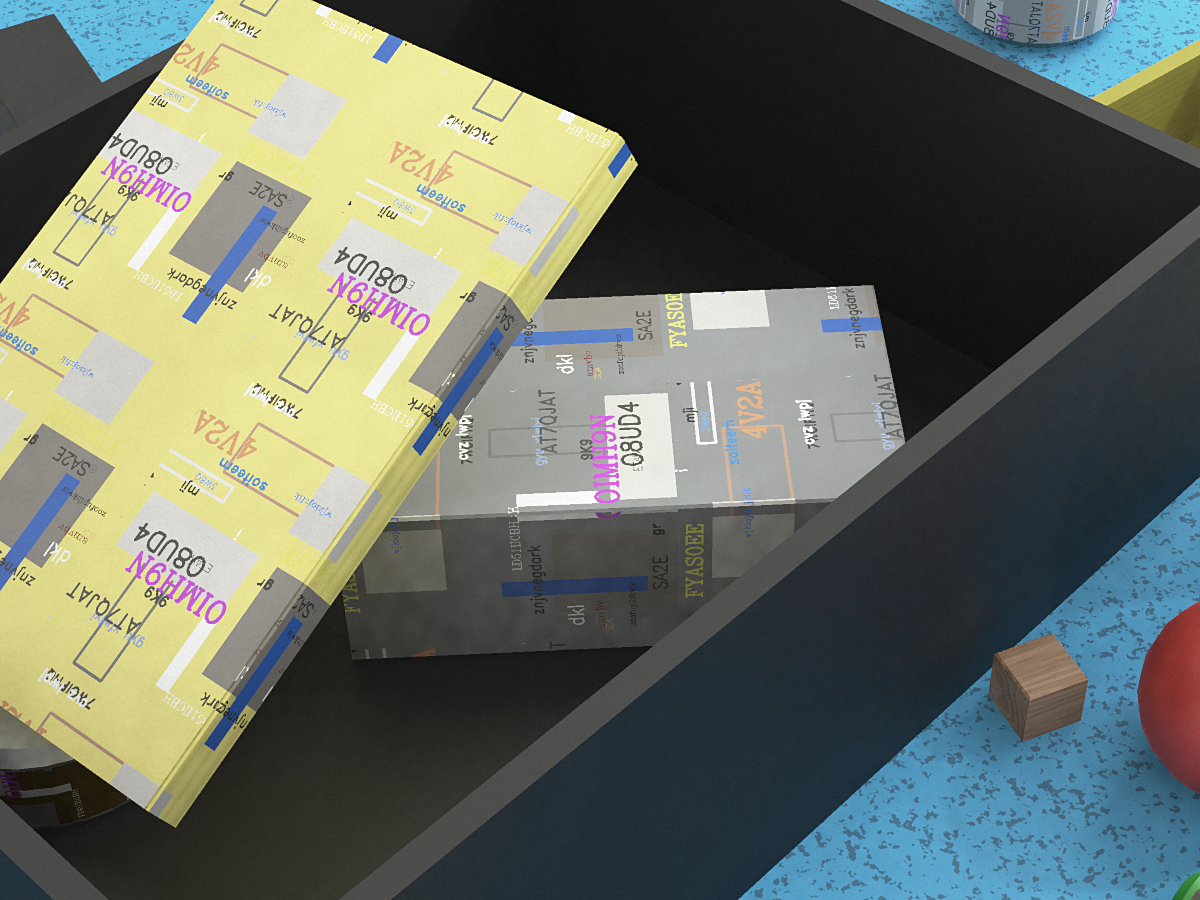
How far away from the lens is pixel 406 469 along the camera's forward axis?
0.609 metres

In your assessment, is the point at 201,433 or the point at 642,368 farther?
the point at 642,368

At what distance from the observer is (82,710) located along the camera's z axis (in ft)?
1.966

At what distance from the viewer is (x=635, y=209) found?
33.91 inches

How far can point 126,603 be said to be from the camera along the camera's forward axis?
0.609 meters

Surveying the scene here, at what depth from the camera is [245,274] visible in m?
0.645

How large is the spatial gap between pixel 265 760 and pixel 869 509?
20.6 cm

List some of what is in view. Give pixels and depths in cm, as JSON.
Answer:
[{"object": "box", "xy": [628, 470], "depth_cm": 67.1}]

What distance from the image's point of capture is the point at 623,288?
0.827 metres

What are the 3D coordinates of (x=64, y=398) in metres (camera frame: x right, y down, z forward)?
(-0.152, -0.015, 0.647)

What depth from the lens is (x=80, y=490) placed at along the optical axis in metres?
0.631

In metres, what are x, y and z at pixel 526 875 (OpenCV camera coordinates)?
(-0.017, 0.100, 0.535)

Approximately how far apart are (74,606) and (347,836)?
0.342ft

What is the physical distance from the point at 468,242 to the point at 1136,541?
25.1 centimetres

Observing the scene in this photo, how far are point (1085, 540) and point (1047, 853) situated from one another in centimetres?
10.7

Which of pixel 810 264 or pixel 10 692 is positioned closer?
pixel 10 692

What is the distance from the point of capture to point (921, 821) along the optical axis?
0.654 meters

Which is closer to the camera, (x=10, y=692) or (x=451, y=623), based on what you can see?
(x=10, y=692)
